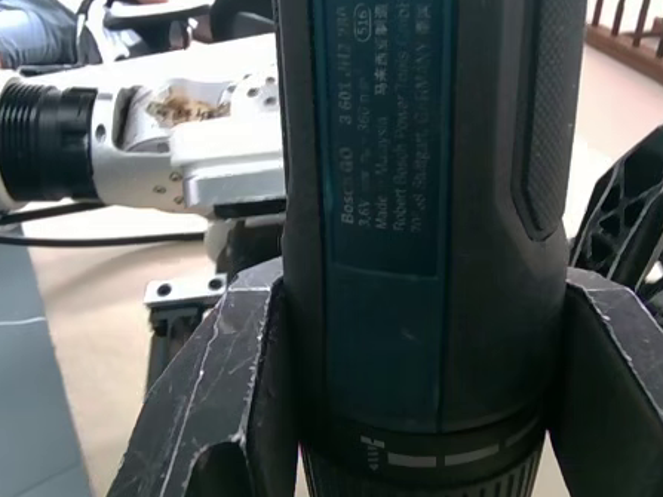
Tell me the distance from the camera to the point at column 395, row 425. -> 7.5 cm.
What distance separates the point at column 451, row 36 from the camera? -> 5.7 cm.
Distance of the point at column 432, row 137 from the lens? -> 6.0 cm.
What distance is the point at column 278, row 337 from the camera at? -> 7.5 cm.
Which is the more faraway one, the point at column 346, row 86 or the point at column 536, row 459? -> The point at column 536, row 459.
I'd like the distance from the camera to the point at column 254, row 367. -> 6.6 cm.
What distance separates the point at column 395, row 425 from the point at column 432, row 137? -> 3.7 cm.
